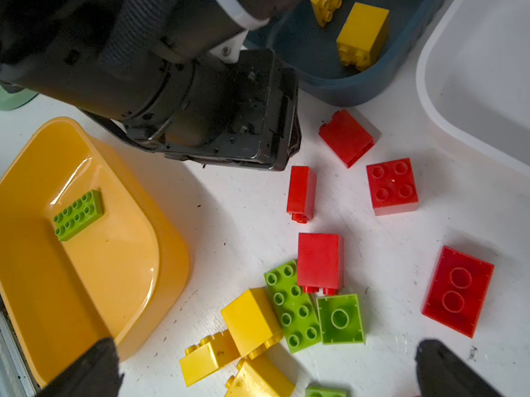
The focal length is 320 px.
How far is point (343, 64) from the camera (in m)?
0.312
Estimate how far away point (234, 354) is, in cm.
26.6
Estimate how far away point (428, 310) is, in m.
0.227
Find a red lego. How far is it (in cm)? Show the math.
Position in the image: (457, 292)
Endpoints: (446, 325), (469, 256)
Apparent size = √((469 − 446)² + (325 − 256)²) = 73 px
Real size ≈ 4.8 cm
Distance = focal length × real size ÷ apparent size = 320 × 4.8 ÷ 73 = 21.0 cm
